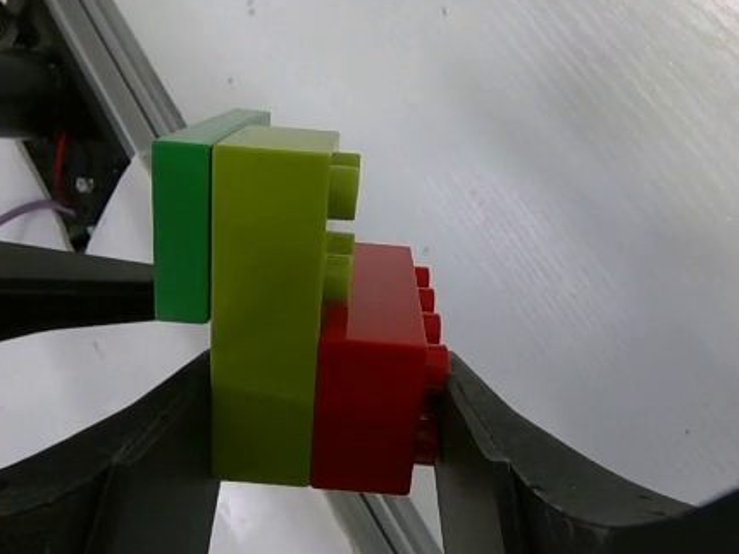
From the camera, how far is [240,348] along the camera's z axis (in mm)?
118

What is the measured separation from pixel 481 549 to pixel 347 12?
280 millimetres

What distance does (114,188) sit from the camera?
0.444 m

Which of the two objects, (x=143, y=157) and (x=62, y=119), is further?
(x=62, y=119)

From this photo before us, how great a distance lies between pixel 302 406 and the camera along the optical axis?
0.399 feet

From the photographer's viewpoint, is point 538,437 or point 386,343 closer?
point 538,437

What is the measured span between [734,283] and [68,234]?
44.8cm

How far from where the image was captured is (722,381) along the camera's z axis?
228mm

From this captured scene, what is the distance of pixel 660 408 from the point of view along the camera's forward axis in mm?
242

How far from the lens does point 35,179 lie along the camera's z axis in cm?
52.9

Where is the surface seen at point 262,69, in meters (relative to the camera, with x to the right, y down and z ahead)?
(-0.056, -0.109, 0.354)

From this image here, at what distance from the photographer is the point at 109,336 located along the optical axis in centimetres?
48.1

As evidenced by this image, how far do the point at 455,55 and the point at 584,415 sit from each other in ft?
0.503

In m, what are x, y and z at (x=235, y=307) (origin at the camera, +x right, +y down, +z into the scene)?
(-0.023, 0.005, 0.116)

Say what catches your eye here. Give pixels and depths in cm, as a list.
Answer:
- dark green brick [183,217]: 11.2 cm
- red brick [376,369]: 12.0 cm
- lime brick [267,300]: 11.5 cm

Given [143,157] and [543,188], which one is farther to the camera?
[143,157]

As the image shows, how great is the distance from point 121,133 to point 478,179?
0.259 meters

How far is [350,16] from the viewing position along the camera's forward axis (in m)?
0.312
